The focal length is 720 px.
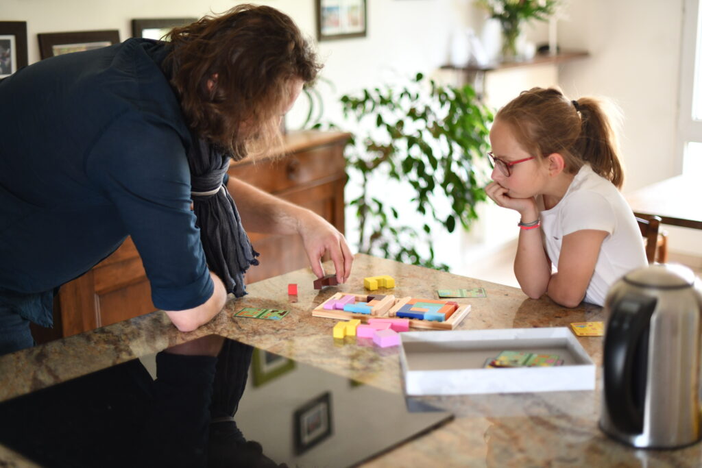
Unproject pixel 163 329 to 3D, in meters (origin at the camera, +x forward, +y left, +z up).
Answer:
(1.47, 0.39, -0.20)

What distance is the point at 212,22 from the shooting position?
54.7 inches

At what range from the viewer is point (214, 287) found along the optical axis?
1.47 m

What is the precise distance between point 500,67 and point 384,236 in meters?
1.36

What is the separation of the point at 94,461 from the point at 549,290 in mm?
1002

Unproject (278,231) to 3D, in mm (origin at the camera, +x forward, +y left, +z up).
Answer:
(1839, 186, 5)

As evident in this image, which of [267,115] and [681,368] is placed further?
[267,115]

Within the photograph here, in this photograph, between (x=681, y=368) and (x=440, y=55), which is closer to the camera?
(x=681, y=368)

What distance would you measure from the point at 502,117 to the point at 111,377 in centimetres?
111

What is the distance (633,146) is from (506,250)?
3.69 feet

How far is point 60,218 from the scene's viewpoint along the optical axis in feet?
4.81

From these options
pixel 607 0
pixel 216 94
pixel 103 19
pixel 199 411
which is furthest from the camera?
pixel 607 0

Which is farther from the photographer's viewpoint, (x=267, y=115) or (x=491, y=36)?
(x=491, y=36)

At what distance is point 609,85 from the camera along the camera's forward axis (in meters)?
5.03

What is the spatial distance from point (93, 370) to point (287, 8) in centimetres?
240

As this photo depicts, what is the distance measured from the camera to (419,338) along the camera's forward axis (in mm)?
1274

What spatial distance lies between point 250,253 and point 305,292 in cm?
19

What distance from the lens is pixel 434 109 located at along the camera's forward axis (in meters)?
4.19

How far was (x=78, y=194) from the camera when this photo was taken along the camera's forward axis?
140cm

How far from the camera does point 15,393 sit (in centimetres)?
123

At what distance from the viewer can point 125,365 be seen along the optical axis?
4.34ft

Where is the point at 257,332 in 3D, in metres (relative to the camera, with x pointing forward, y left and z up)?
(1.44, 0.19, -0.20)

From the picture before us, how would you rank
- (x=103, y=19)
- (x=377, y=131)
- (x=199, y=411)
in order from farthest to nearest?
(x=377, y=131), (x=103, y=19), (x=199, y=411)
